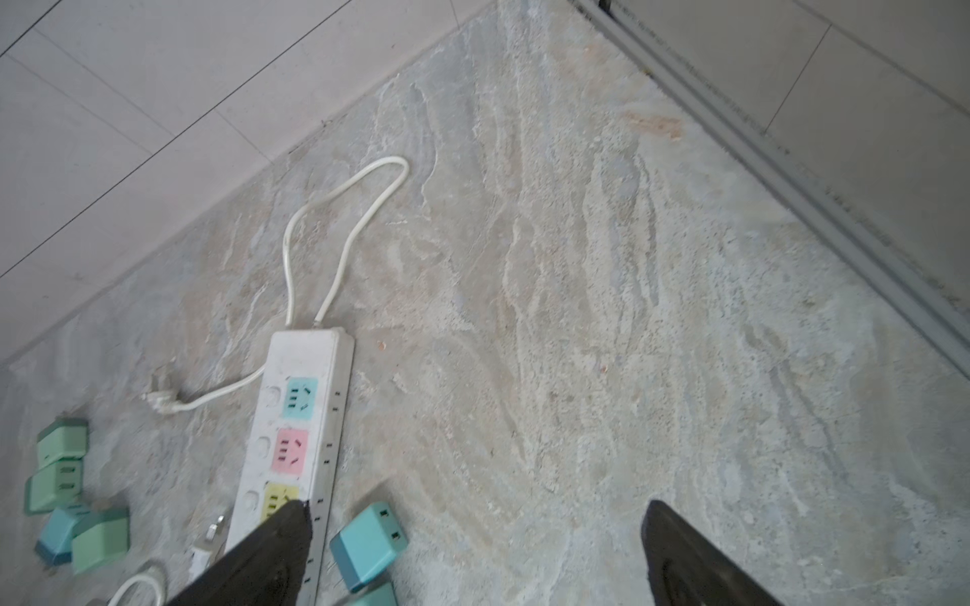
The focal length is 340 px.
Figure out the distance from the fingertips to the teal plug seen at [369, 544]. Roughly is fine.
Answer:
~0.21 m
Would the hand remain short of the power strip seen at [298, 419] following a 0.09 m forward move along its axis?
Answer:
Yes
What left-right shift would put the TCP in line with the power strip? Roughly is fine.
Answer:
Left 0.16 m
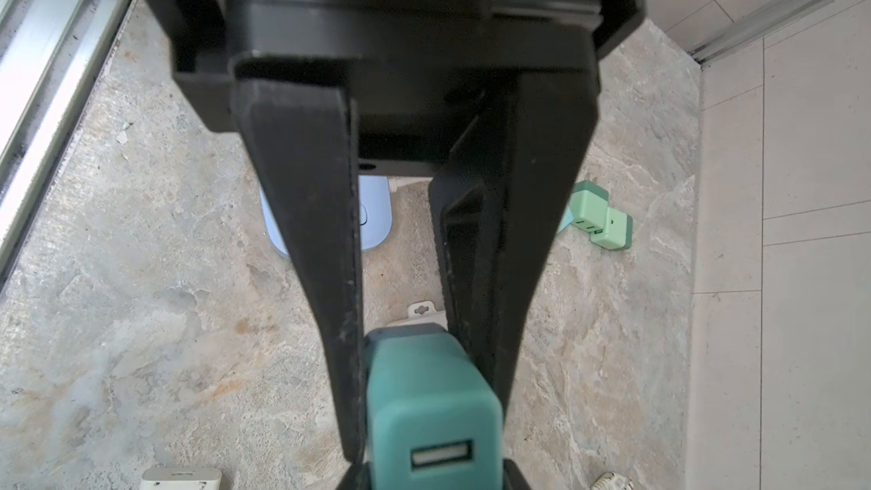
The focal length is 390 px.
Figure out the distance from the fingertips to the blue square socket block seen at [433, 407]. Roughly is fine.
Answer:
~0.03 m
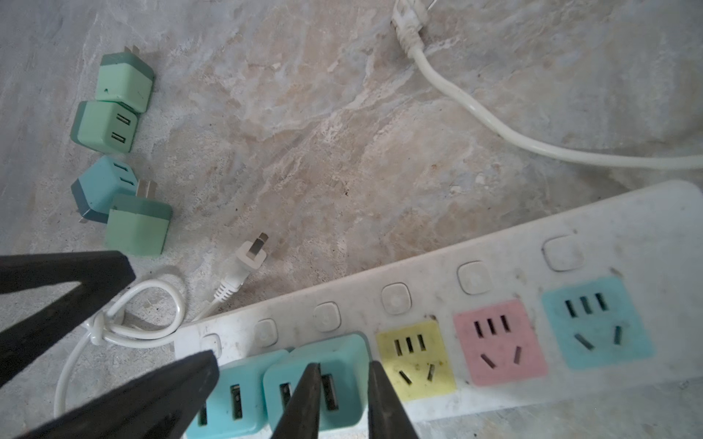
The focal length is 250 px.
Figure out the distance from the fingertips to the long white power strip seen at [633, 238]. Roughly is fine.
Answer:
~0.15 m
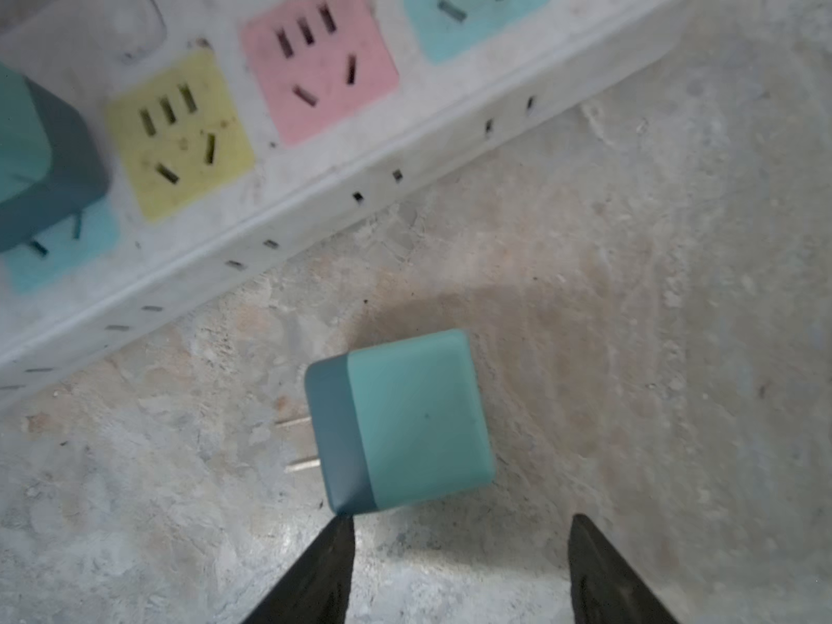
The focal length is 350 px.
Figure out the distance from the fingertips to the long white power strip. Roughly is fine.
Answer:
~0.11 m
